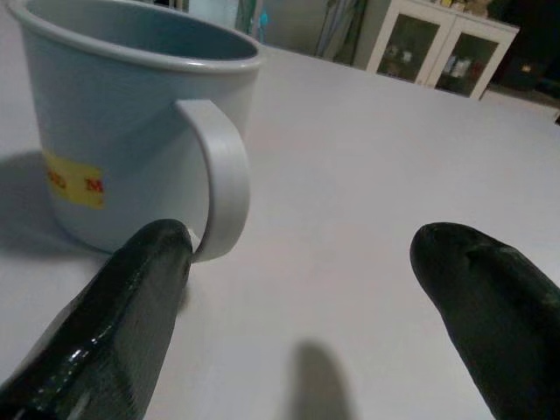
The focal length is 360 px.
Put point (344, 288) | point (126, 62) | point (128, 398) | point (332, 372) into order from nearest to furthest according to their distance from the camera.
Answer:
point (128, 398), point (126, 62), point (332, 372), point (344, 288)

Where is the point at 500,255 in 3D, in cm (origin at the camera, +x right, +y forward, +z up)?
(4.6, 7.4, -1.1)

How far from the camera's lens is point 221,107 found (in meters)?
0.118

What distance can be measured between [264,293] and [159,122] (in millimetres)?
79

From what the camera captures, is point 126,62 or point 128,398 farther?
point 126,62

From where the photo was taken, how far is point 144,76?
10.0cm

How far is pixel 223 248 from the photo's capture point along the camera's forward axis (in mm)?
108

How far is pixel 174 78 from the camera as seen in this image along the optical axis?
0.103 m

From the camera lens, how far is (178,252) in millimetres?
88

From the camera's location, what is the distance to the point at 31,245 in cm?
13.5

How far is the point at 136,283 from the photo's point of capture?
67 mm

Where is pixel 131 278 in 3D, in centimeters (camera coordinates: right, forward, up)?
(-2.8, 6.7, -1.4)

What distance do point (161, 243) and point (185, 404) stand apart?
0.055 m

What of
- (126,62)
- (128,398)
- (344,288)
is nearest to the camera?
(128,398)

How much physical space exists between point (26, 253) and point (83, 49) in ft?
0.268

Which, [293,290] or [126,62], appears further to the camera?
[293,290]

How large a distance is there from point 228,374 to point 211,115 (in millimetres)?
82

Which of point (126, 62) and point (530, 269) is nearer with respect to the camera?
point (530, 269)

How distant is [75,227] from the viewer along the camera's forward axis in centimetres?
13.7

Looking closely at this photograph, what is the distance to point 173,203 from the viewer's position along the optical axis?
0.128m

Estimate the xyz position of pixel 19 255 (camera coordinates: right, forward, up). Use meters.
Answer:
(-0.096, 0.130, -0.019)

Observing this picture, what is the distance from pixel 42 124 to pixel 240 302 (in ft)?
0.309

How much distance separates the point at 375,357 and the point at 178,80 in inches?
4.67
